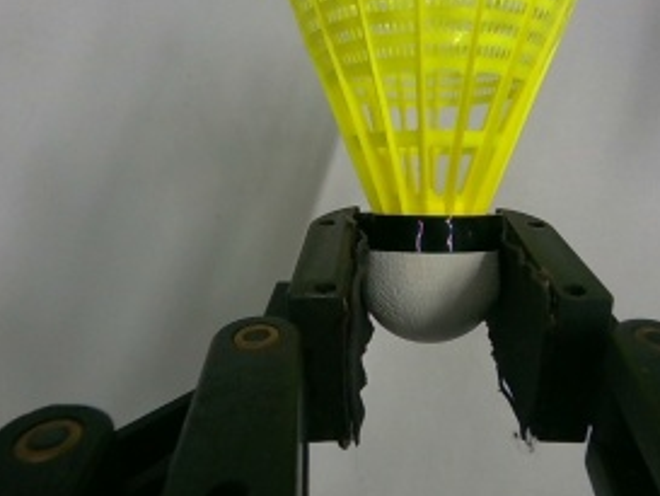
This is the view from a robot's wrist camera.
the spot at pixel (371,356) z-depth: 17.3 cm.
the spot at pixel (632,100) z-depth: 18.5 cm.
the spot at pixel (460,448) z-depth: 17.5 cm.
the spot at pixel (533,182) z-depth: 18.1 cm.
the spot at pixel (600,255) z-depth: 18.1 cm.
the spot at pixel (400,153) z-depth: 7.5 cm.
